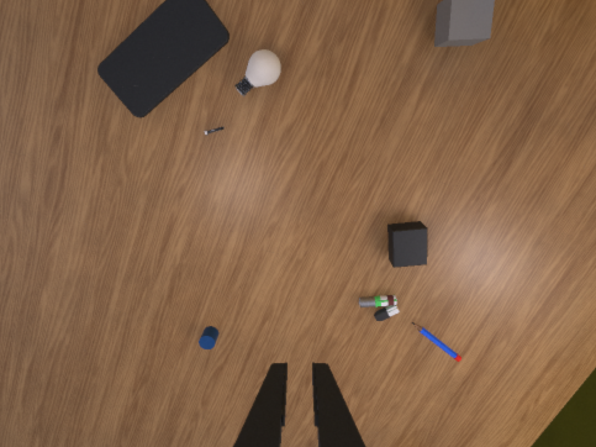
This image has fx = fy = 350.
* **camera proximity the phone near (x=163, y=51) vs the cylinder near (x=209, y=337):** The phone.
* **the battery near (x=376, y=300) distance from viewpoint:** 48.9 cm.
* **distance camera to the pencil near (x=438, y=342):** 51.3 cm.
